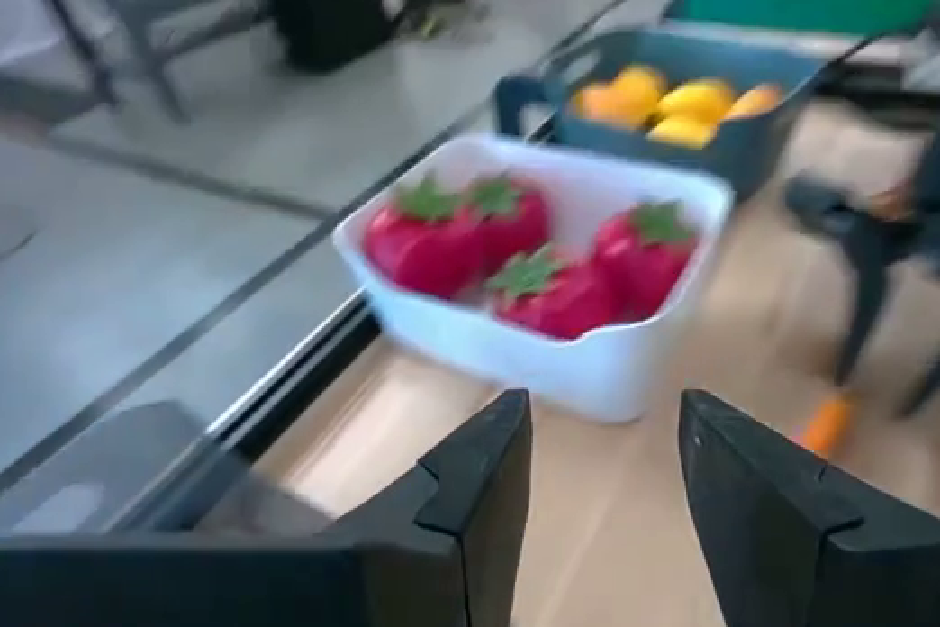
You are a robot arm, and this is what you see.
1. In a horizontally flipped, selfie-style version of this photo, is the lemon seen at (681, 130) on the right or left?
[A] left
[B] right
A
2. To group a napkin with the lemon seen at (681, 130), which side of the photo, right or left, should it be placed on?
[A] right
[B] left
A
